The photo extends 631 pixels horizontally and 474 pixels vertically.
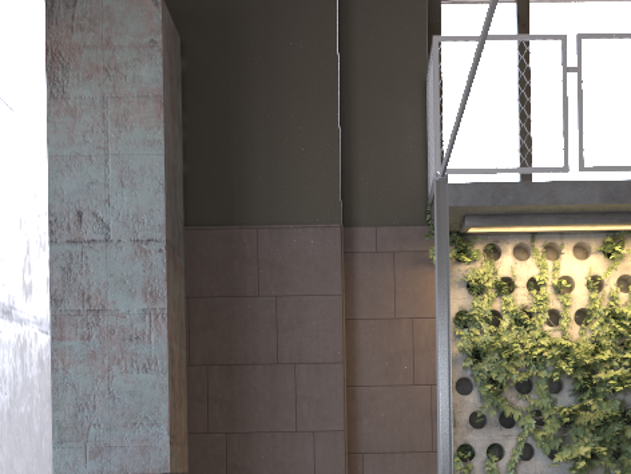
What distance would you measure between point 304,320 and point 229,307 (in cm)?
56

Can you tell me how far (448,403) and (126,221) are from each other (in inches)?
131

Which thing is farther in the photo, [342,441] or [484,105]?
[484,105]

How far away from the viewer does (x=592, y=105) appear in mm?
9230

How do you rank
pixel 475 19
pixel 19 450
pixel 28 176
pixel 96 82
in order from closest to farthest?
1. pixel 19 450
2. pixel 28 176
3. pixel 96 82
4. pixel 475 19

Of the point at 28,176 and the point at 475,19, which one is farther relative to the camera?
the point at 475,19

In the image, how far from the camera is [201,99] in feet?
29.8

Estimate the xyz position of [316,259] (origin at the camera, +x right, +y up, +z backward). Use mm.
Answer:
(6, -169, -8803)

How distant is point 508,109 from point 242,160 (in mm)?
2072

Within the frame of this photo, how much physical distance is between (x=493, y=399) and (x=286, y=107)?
8.73 feet

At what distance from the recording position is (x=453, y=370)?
29.1 ft

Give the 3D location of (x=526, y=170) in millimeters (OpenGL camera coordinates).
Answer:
(1426, 437, -8106)

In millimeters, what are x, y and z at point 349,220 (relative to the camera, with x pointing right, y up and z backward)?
(258, 115, -8988)

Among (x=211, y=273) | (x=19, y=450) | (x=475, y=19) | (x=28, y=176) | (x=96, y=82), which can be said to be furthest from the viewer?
(x=475, y=19)

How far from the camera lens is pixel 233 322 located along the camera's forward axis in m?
8.74

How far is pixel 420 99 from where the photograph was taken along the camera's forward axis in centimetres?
914

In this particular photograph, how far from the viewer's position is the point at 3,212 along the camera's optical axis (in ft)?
6.55

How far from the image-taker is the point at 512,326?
889 centimetres

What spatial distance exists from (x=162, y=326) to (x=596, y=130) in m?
3.69

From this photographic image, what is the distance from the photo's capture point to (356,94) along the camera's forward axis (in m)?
9.17

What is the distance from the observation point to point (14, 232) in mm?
2049

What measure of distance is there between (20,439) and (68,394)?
6.04 metres

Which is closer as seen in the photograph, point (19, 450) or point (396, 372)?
point (19, 450)
